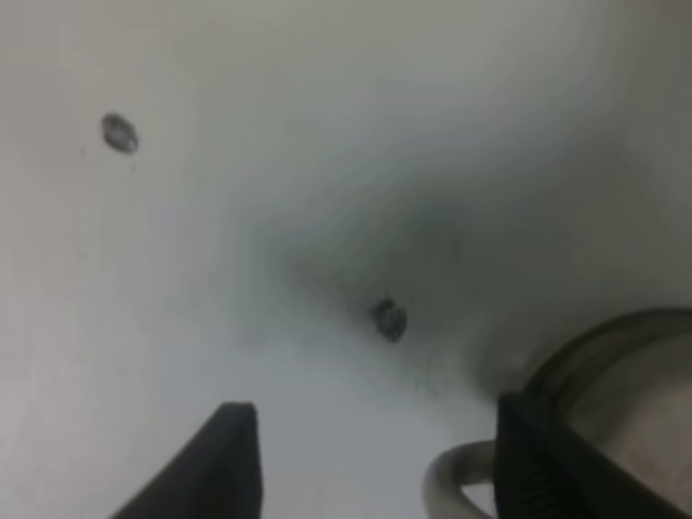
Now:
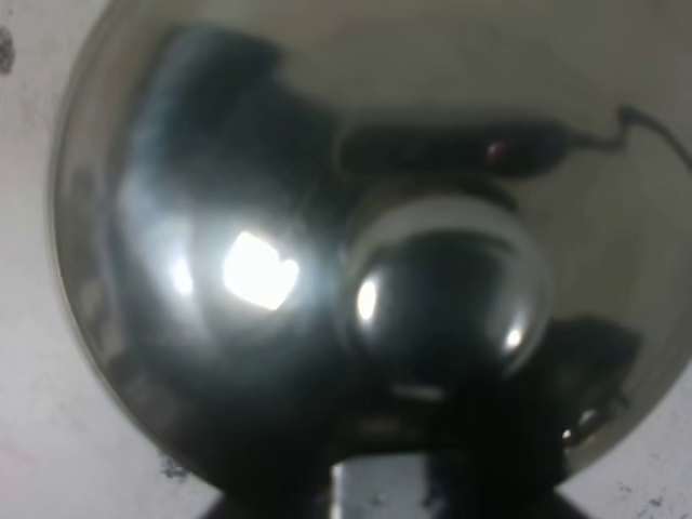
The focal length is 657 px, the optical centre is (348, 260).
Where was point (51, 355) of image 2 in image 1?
out of view
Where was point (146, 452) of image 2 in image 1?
out of view
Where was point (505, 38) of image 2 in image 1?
out of view
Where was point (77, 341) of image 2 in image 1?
out of view
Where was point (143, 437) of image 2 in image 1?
out of view
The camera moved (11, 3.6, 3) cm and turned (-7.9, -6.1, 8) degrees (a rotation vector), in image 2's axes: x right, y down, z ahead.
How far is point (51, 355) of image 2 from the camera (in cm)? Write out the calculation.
Same point in image 1: out of view, so can't triangulate
Depth by eye ~ 17.8 cm
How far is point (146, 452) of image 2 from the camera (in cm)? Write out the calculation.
Same point in image 1: out of view, so can't triangulate
Depth by eye ~ 18.4 cm
